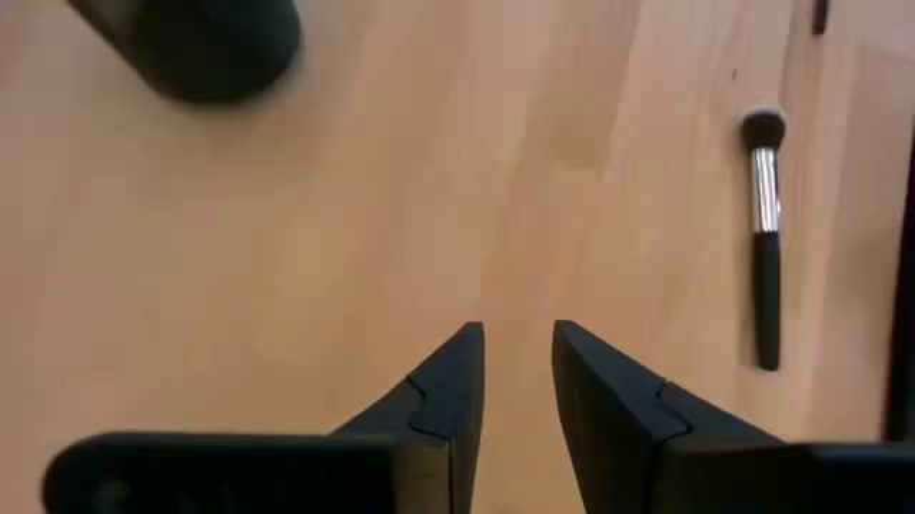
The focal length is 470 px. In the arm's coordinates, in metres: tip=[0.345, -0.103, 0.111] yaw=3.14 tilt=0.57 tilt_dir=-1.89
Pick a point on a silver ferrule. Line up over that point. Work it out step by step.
Silver ferrule: pixel (765, 186)
Where the gripper would land: (437, 348)
Error right in the image ≈ 0.186 m
Error up in the image ≈ 0.089 m
Image right, in the arm's axes = (cos(yaw), sin(yaw)) = (cos(3.14), sin(3.14)) = (-1.000, 0.002)
Image up, in the arm's axes = (-sin(yaw), cos(yaw)) = (-0.002, -1.000)
Move = error right × image right + error up × image up = 0.186 × (-1.000, 0.002) + 0.089 × (-0.002, -1.000) = (-0.186, -0.089) m
Target = tip + move = (0.345, -0.103) + (-0.186, -0.089) = (0.159, -0.192) m
Distance to move = √((-0.186)² + (-0.089)²) = 0.206 m
Lined up to begin with (within 0.02 m)? 0.206 ≥ 0.02, so no
